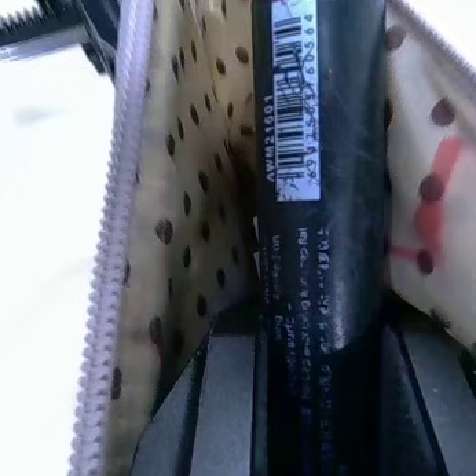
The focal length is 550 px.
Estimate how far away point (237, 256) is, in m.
0.11
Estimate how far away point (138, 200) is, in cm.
7.7
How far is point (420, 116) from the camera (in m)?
0.08
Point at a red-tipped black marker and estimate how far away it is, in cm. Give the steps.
Location: (318, 253)
Opposite edges: (261, 263), (382, 262)
Span in pixels = sqrt((382 - 261)^2 + (263 - 262)^2) = 121 px
True span ≈ 1.8 cm
Depth = focal length * true span / span in pixels = 550 * 1.8 / 121 = 8.2 cm
